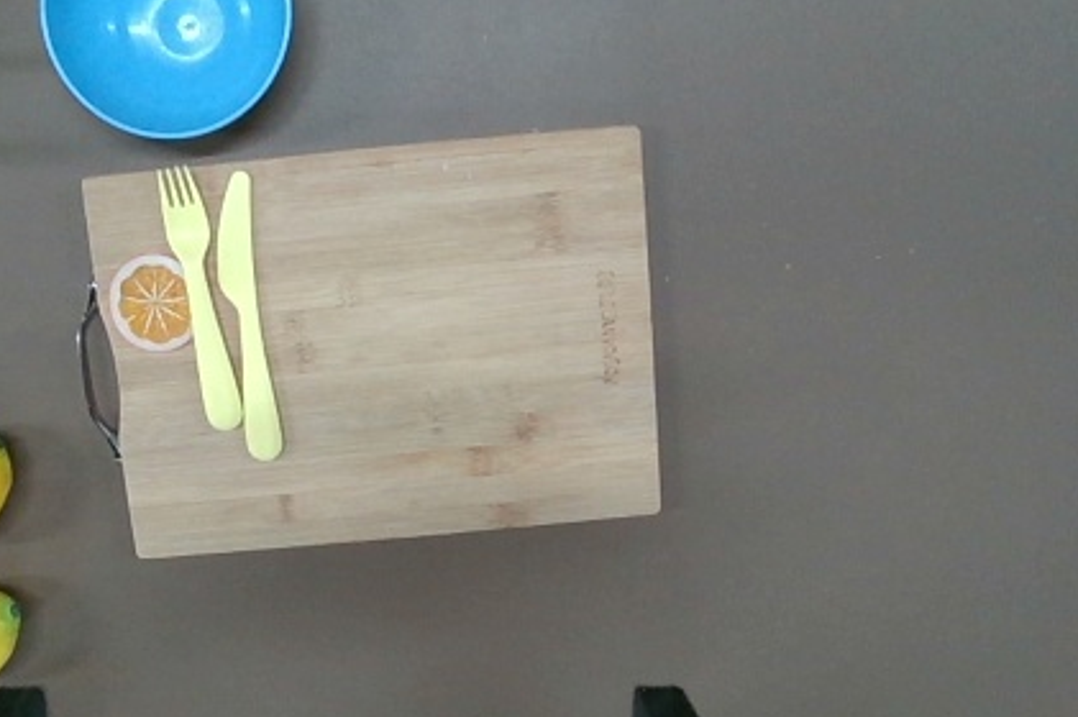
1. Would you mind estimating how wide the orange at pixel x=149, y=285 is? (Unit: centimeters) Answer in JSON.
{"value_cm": 4.5}
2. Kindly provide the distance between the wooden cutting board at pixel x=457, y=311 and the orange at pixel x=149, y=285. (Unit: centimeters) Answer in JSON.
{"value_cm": 18.3}
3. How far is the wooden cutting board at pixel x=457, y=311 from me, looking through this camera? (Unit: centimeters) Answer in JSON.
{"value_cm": 59.4}
